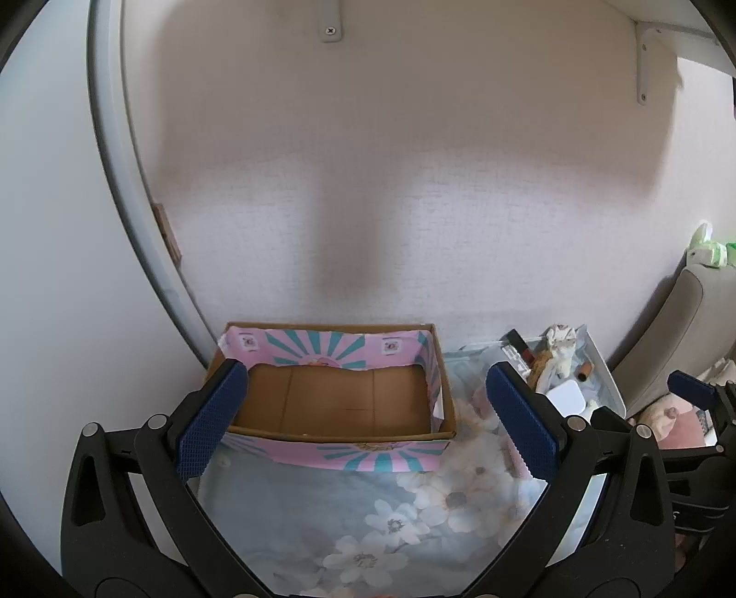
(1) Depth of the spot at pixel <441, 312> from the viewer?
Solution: 41.7 centimetres
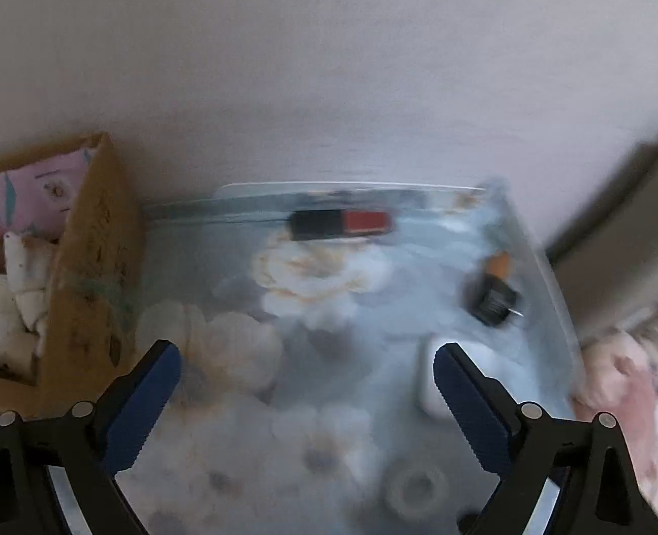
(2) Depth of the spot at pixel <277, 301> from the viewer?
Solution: 22.0 centimetres
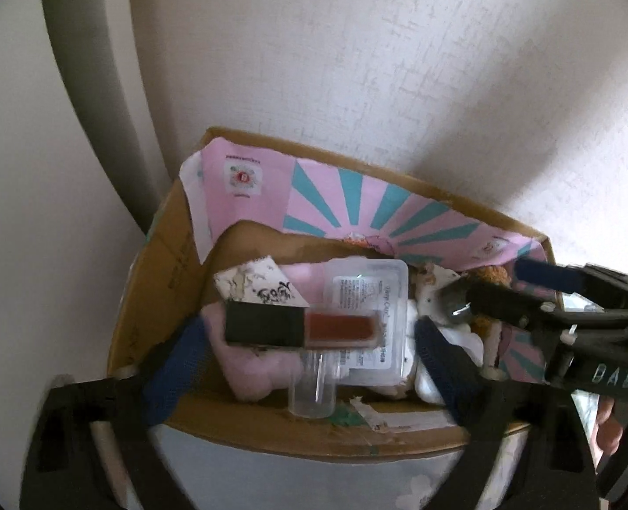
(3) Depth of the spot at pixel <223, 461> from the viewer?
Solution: 17.2 centimetres
